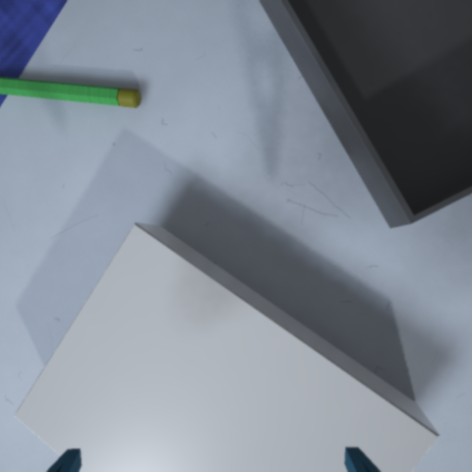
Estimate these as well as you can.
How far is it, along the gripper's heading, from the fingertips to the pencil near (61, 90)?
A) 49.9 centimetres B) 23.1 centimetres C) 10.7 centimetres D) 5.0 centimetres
C
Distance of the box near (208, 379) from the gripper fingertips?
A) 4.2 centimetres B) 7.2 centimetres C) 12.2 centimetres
A
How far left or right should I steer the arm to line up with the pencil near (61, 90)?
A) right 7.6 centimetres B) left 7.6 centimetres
B
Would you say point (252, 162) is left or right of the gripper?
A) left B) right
B
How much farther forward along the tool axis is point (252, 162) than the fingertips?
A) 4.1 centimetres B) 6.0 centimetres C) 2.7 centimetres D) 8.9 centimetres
D
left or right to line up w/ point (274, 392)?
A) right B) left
A
